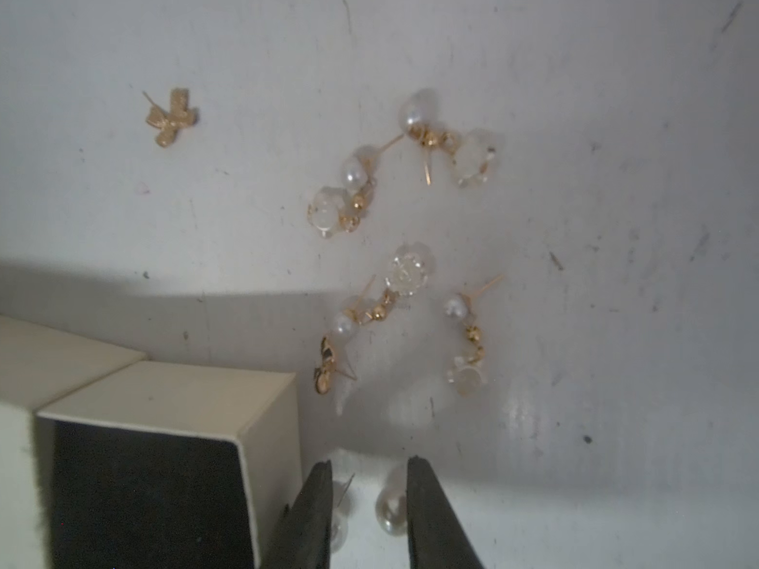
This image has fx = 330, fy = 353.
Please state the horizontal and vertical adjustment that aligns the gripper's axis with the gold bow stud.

2.2 inches left, 3.4 inches up

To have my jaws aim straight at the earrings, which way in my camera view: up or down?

up

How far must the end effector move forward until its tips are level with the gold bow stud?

around 1.8 inches

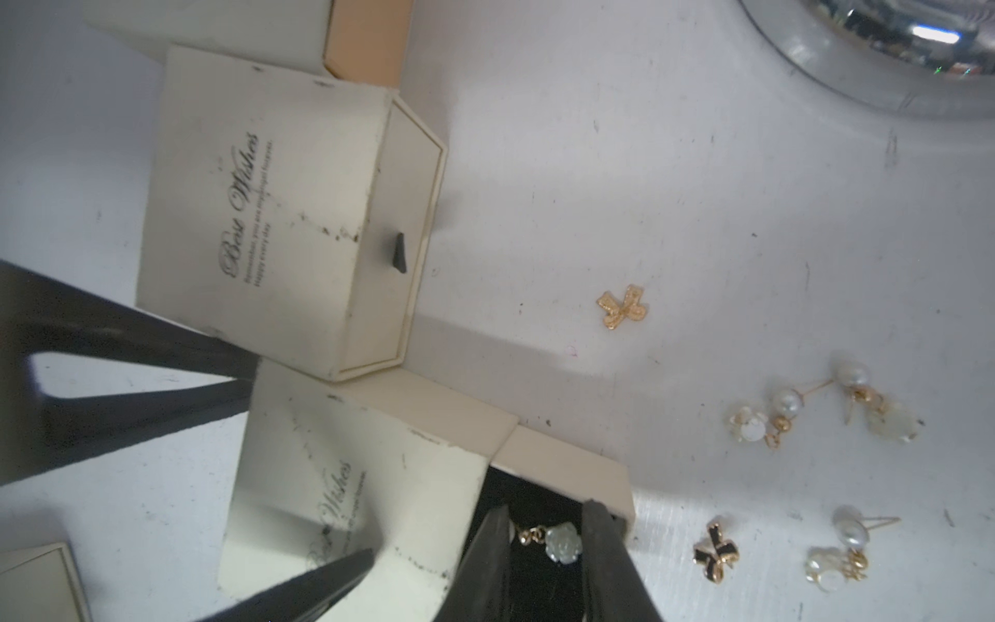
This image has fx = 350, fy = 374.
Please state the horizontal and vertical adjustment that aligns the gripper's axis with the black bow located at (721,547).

2.6 inches right, 1.2 inches down

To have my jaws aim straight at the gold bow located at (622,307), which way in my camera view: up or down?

up

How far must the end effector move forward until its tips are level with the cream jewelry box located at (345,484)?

around 0.5 inches

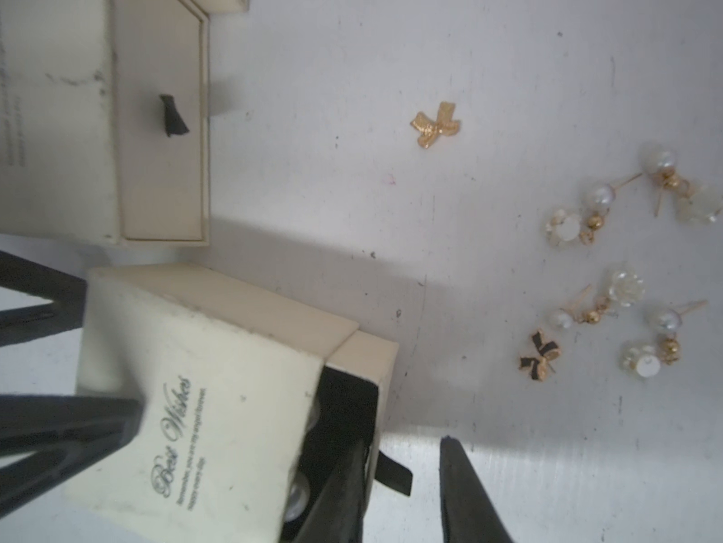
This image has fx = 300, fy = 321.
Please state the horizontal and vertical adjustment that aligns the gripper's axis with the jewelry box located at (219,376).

1.9 inches left, 1.0 inches up

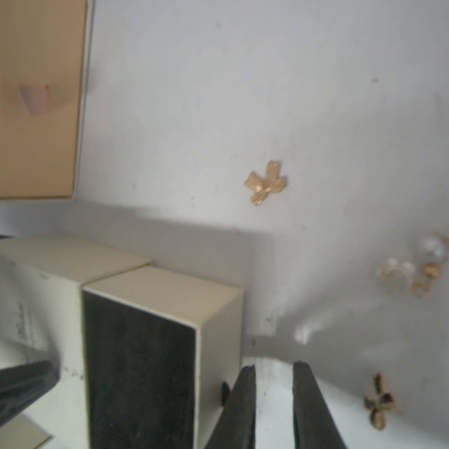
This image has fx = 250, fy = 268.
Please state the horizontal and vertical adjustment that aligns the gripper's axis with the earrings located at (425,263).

2.0 inches right, 1.7 inches up

